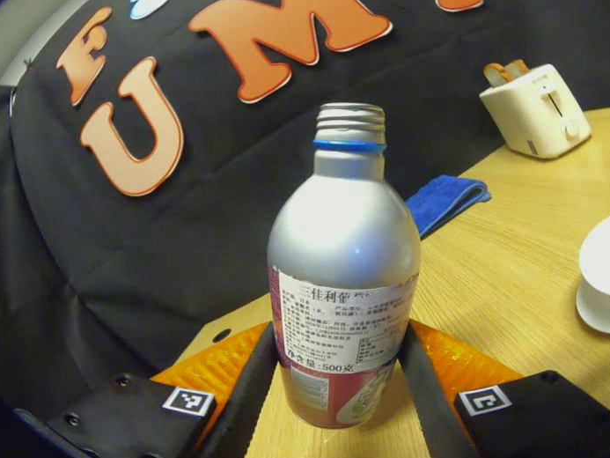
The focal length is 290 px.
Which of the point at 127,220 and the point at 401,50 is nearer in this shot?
the point at 401,50

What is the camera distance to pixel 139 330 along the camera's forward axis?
701 millimetres

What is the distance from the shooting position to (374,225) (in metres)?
0.089

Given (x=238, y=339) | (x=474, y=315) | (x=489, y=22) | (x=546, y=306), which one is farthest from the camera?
(x=489, y=22)

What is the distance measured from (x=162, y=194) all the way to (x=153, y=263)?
0.206 metres

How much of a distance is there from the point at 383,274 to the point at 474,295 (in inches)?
9.11

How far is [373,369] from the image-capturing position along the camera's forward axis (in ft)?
0.344

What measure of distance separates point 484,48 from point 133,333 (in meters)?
1.331

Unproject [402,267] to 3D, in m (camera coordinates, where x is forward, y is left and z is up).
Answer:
(0.091, -0.033, -0.015)

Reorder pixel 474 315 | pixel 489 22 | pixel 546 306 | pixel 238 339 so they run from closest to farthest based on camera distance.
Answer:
pixel 238 339 → pixel 546 306 → pixel 474 315 → pixel 489 22

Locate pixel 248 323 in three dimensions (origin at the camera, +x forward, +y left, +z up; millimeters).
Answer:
(560, 122, -228)

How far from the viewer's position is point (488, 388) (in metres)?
0.062

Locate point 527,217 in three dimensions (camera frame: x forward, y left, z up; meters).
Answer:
(0.291, -0.296, 0.012)

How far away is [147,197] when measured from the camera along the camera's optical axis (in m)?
0.587

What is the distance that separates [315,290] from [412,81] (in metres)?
0.577

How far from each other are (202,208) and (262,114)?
0.261 m

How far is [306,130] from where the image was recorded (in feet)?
1.815

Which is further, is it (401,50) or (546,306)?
(401,50)

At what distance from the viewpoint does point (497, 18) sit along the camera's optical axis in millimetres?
403

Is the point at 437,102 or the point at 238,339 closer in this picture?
the point at 238,339

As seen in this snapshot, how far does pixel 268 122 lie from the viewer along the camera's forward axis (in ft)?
1.761

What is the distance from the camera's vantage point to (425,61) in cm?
45.9

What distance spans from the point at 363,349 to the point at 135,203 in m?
0.668
